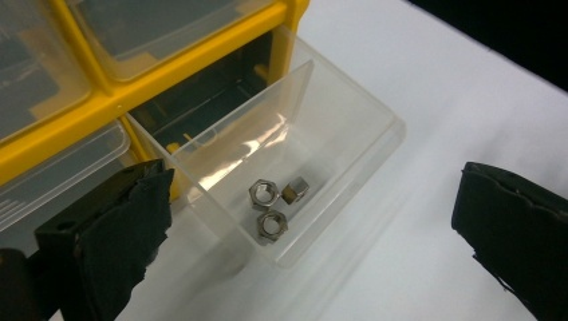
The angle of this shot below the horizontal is 60°.
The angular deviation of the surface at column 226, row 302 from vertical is 90°.
